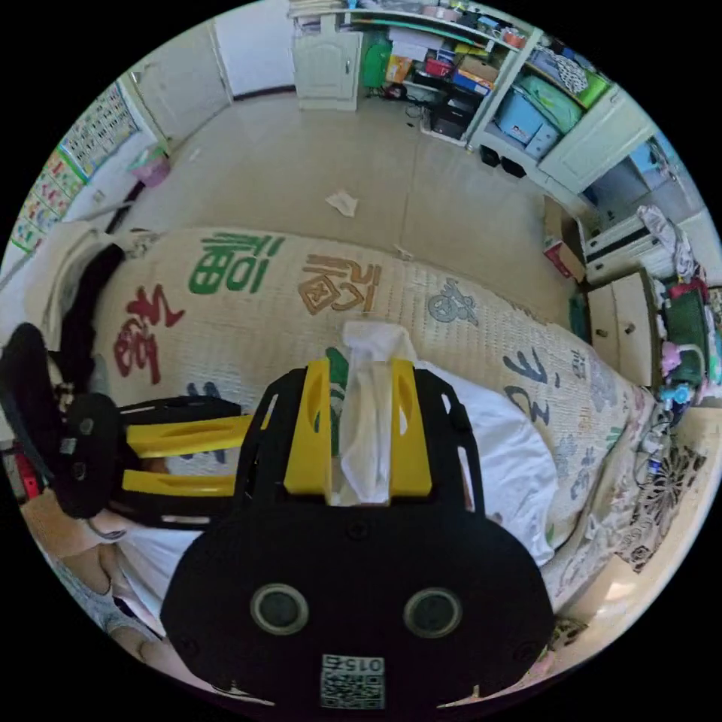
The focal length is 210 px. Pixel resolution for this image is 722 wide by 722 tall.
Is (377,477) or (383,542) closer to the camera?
(383,542)

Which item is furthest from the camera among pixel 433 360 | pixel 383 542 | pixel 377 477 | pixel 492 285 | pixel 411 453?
pixel 492 285

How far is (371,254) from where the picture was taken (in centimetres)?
19.8

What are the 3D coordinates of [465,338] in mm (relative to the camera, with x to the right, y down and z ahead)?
(104, -27, 192)

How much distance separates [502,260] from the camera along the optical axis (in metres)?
0.23

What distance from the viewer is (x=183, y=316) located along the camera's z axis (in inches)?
6.27

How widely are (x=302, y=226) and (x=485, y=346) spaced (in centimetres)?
23.7

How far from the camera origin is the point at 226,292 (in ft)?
0.55

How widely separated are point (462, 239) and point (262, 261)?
24.3 cm

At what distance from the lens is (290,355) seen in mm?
170

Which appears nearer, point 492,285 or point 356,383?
point 356,383

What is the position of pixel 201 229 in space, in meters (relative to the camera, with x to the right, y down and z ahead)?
(-0.188, -0.162, 0.179)

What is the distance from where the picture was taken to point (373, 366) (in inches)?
6.70

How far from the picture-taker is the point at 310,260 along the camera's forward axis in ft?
0.60

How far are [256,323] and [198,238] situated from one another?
14.1cm

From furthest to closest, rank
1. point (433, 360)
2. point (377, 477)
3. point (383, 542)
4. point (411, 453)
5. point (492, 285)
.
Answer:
1. point (492, 285)
2. point (433, 360)
3. point (377, 477)
4. point (411, 453)
5. point (383, 542)

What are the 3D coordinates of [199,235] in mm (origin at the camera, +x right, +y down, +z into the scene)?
(-183, -149, 174)

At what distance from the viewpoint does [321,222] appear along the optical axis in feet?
0.69

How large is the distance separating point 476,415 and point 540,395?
108 millimetres

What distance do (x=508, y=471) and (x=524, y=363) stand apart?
0.402 feet

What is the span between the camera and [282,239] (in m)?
0.19

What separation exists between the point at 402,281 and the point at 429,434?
0.16 m

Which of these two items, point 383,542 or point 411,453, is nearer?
point 383,542
